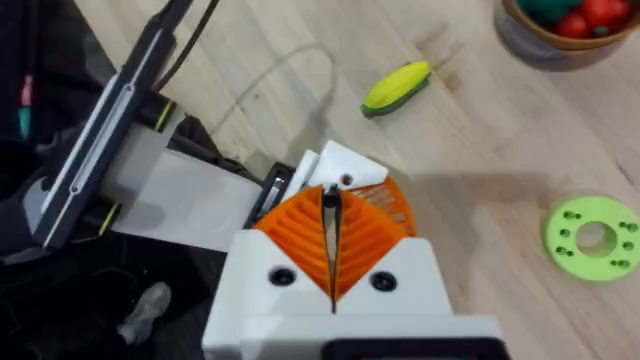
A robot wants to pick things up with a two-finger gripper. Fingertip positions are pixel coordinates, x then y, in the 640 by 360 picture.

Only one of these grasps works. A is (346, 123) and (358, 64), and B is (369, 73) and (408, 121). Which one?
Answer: B

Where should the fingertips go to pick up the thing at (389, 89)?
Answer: [[382, 72], [409, 110]]

